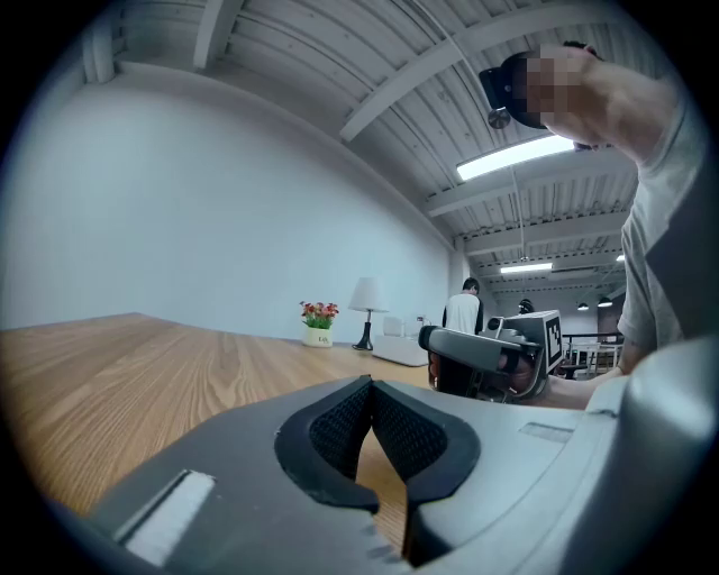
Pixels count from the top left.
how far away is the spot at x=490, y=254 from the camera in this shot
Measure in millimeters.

Roughly 3309 millimeters

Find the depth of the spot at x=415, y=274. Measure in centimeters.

Roughly 223.3 centimeters

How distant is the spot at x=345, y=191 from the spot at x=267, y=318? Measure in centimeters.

Roughly 138.6 centimeters

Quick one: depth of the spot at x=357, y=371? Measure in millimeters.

Roughly 402 millimeters

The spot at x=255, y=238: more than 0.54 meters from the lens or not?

Yes

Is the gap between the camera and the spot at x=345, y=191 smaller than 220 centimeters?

Yes

